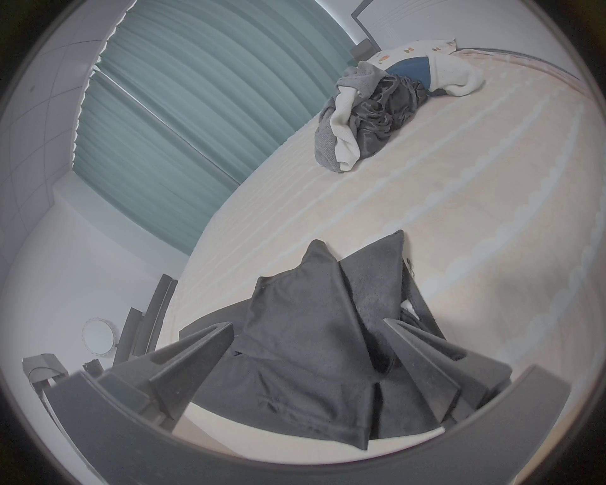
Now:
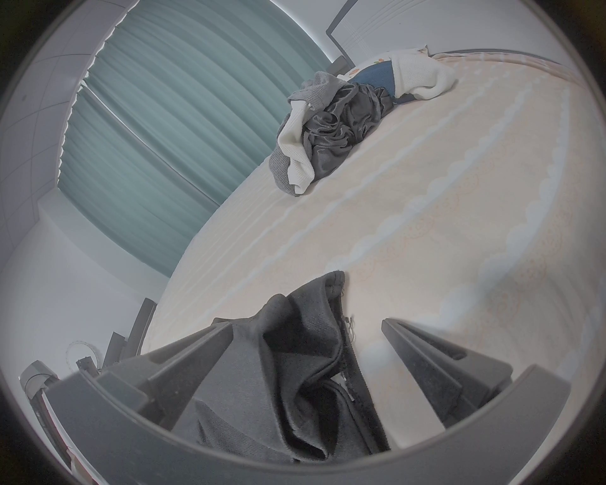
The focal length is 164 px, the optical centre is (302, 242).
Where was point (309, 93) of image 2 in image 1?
[358, 82]
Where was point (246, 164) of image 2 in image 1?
[267, 144]
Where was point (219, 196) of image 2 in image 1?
[240, 175]
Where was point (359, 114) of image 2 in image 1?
[398, 104]
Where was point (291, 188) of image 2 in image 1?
[337, 165]
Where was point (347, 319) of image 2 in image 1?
[409, 262]
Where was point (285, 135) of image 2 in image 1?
[336, 118]
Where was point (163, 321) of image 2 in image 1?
[191, 292]
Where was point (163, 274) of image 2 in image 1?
[182, 252]
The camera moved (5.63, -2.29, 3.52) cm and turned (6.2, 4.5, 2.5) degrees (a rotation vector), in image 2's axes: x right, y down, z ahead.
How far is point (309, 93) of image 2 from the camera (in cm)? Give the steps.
Match in image 1: (358, 82)
Lens distortion: too large to triangulate
Estimated depth ≈ 19.9 cm
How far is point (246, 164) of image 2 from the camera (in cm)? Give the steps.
Match in image 1: (267, 144)
Lens distortion: too large to triangulate
Estimated depth ≈ 140.4 cm
